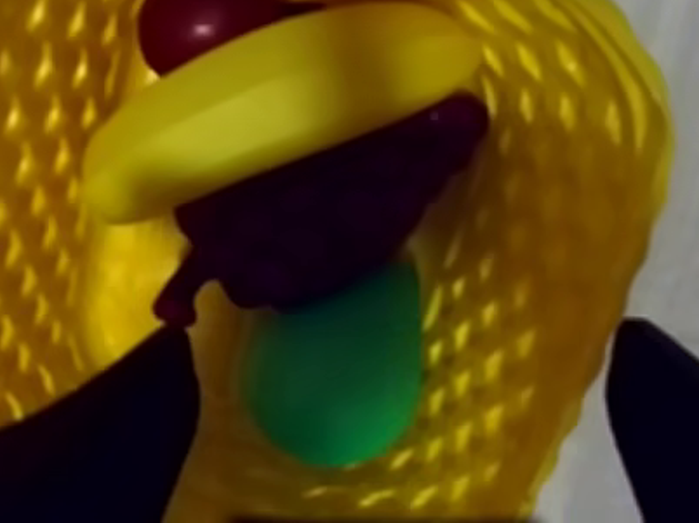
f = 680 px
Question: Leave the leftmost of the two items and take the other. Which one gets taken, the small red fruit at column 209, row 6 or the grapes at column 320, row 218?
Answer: the grapes

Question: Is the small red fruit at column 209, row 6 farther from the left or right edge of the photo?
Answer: right

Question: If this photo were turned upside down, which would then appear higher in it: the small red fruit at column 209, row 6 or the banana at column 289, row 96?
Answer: the banana

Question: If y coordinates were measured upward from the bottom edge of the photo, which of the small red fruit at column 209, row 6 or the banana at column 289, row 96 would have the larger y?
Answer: the small red fruit

